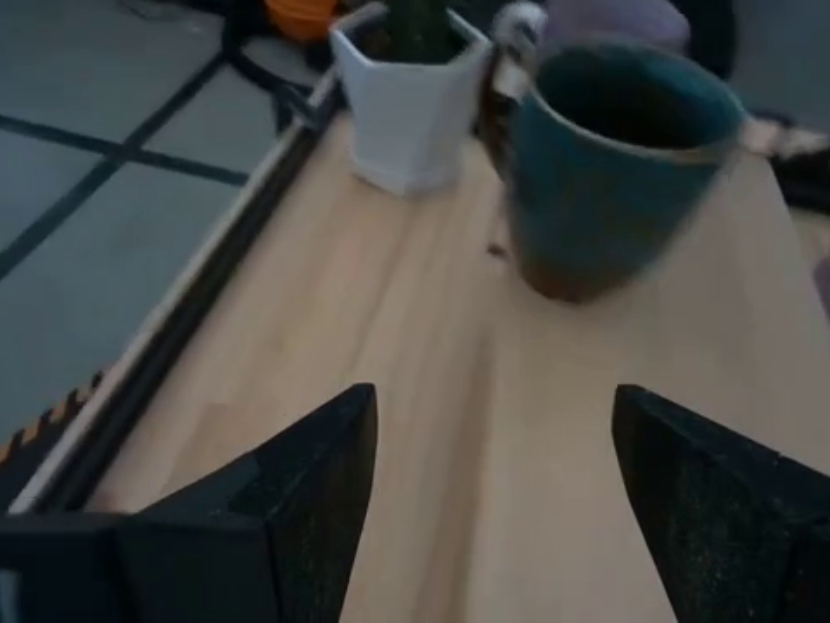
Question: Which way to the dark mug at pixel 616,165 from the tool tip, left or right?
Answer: right

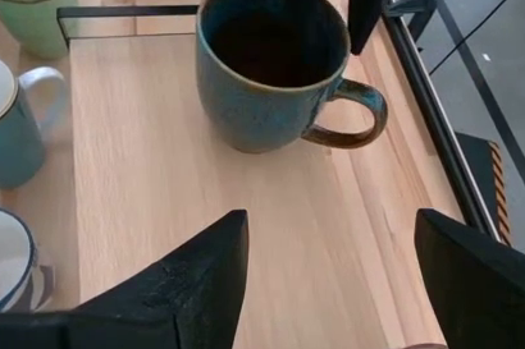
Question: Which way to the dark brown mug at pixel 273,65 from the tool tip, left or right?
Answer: left

